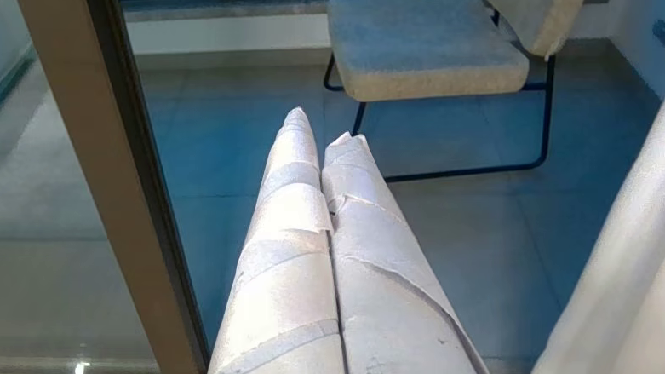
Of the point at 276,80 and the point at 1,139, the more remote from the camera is the point at 276,80.
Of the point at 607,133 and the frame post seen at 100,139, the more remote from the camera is the point at 607,133.
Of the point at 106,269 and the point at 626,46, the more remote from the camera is the point at 626,46.
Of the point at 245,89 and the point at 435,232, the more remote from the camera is the point at 245,89.
